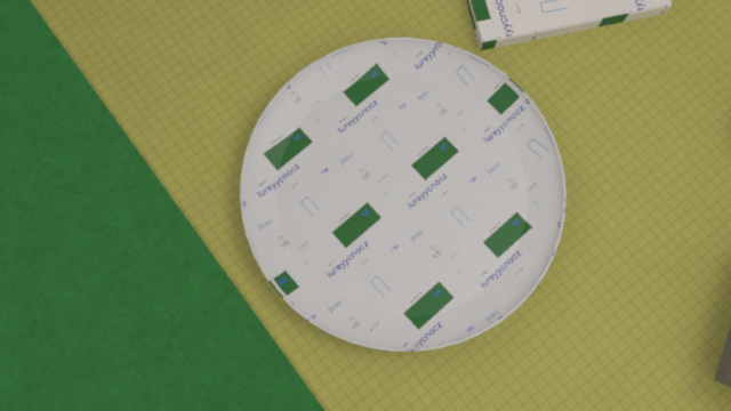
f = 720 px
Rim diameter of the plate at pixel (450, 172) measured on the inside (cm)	27cm
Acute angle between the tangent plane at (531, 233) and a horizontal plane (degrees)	20 deg
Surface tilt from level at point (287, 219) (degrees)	0 deg
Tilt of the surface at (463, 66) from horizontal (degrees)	29 deg
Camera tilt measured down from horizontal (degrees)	76 deg
